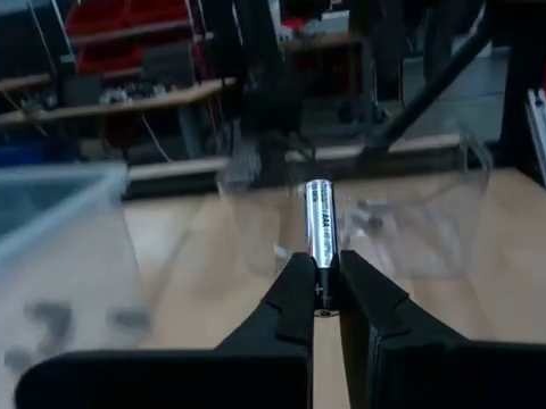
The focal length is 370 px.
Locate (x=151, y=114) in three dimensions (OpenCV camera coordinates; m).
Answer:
(-0.873, -0.651, 2.670)

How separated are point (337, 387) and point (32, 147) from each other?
3136 mm

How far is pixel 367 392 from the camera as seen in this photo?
0.066 m

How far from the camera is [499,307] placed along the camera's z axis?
302mm

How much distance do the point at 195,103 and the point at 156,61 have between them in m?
0.588

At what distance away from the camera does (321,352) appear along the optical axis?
289 mm

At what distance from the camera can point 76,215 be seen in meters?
0.276

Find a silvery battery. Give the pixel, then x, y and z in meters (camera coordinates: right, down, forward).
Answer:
(320, 222), at (0.016, 0.006, 0.123)

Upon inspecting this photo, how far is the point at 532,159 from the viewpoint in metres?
0.494

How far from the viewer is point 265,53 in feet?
1.732

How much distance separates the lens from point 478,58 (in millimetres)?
482

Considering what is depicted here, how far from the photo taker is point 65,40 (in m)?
3.175

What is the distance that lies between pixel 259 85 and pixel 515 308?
1.334 feet

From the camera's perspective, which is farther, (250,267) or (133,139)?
(133,139)

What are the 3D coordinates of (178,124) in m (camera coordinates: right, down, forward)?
(-0.699, -0.590, 2.728)

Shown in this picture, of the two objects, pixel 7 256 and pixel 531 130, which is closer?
pixel 7 256

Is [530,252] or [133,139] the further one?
[133,139]

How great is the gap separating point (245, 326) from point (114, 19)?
11.867 feet
